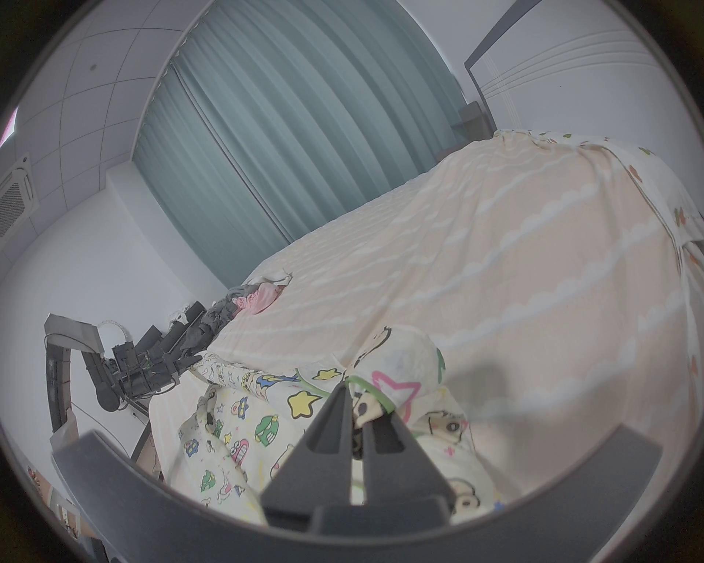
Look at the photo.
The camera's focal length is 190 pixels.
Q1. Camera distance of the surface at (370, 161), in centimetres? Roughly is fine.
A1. The surface at (370, 161) sits 117 cm from the camera.

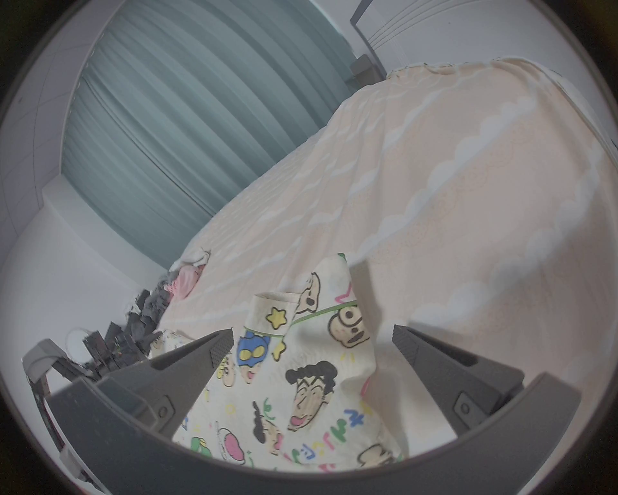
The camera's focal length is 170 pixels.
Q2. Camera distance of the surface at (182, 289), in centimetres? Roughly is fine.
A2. The surface at (182, 289) sits 47 cm from the camera.

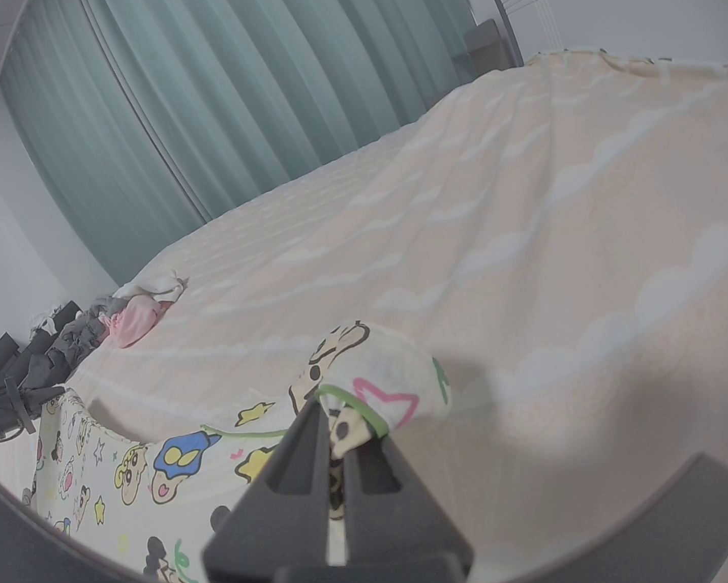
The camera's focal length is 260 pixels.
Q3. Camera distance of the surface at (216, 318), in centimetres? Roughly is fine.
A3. The surface at (216, 318) sits 33 cm from the camera.

